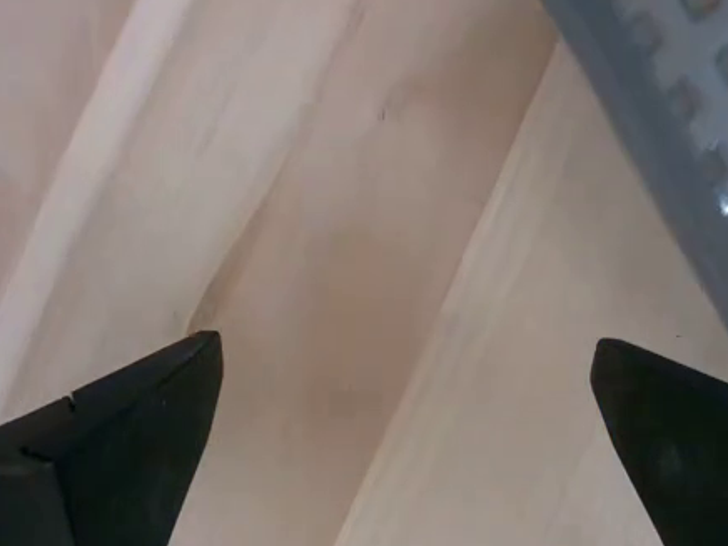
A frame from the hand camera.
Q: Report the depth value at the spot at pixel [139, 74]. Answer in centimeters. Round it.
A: 13
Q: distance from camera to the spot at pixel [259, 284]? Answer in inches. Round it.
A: 5
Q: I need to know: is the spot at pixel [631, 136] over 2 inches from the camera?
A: Yep
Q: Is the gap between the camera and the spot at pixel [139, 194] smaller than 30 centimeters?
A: Yep
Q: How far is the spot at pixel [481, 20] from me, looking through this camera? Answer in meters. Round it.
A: 0.13
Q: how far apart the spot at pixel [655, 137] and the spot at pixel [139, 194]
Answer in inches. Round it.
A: 5
